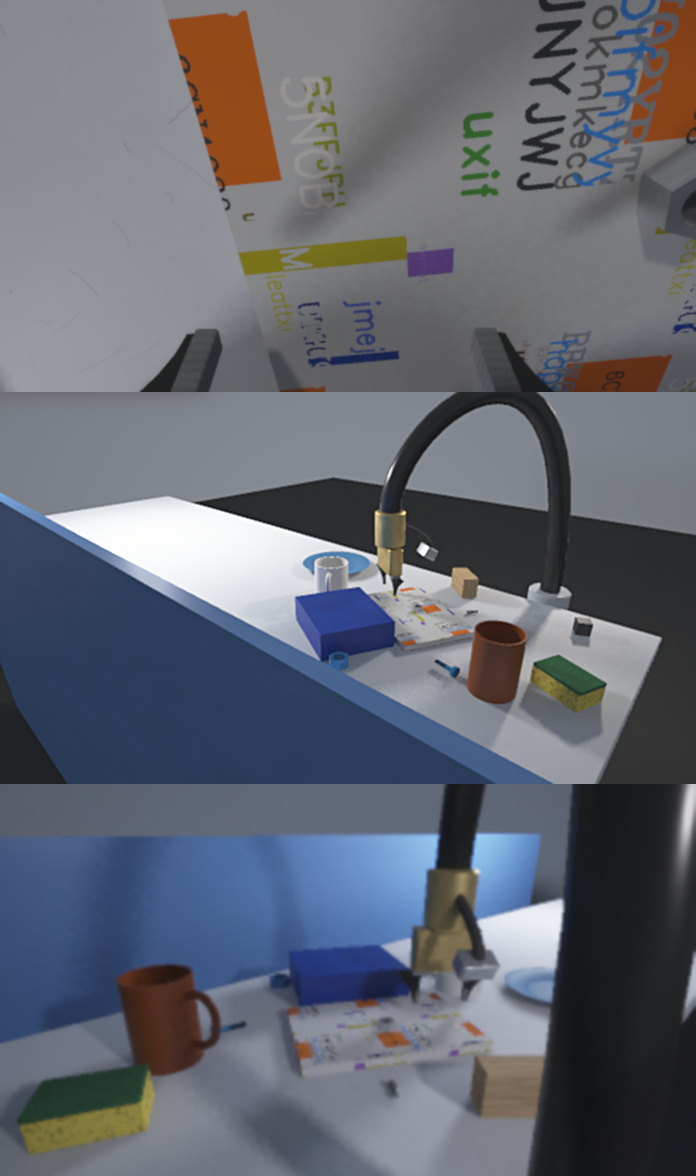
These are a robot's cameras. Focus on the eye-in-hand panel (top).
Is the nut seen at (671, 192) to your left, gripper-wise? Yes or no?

no

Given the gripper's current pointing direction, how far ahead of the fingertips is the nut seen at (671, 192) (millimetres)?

9 mm

